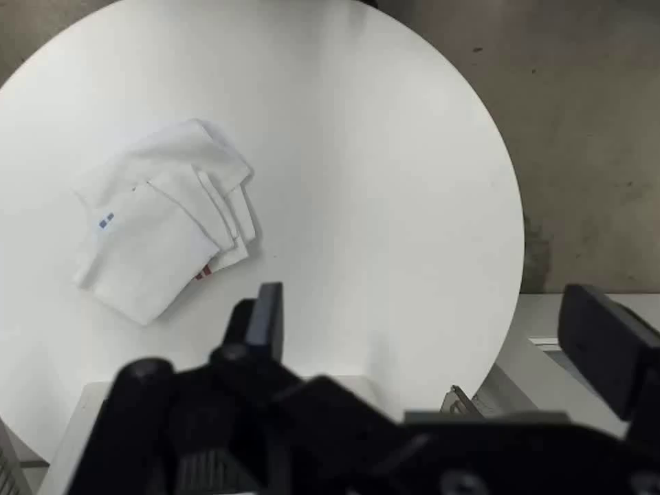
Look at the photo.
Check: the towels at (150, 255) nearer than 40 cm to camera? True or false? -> False.
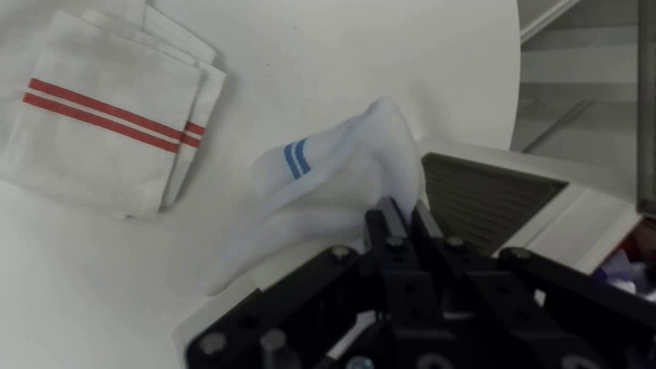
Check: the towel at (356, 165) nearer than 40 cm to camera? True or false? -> True.
